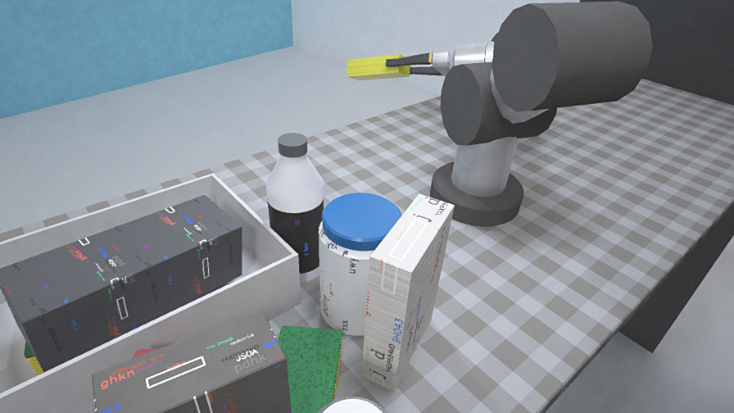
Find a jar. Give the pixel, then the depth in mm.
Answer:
[350, 256], 405 mm

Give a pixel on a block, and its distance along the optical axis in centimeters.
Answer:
[375,68], 89.6 centimeters

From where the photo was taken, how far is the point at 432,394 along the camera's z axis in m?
0.424

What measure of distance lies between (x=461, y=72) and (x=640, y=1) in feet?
3.014

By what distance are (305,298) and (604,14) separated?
429 mm

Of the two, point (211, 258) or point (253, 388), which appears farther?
point (211, 258)

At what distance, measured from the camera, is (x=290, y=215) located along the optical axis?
0.474 metres

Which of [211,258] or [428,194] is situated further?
[428,194]

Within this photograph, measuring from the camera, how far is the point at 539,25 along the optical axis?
424mm

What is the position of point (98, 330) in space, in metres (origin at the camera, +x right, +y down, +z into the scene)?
(-0.239, 0.111, 0.396)

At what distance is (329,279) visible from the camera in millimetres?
436

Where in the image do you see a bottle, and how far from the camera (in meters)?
(296, 202), 0.465 meters

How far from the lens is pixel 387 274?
13.58 inches

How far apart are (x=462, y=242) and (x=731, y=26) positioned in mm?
964

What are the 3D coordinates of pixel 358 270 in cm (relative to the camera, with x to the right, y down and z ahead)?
(-0.8, 6.0, 41.3)

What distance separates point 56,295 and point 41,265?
0.041 meters

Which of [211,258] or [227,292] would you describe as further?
[211,258]

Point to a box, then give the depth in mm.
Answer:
(404, 288), 344 mm

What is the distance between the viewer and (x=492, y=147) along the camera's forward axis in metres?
0.594

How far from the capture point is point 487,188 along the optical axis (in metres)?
0.633

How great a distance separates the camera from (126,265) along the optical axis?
0.398 metres
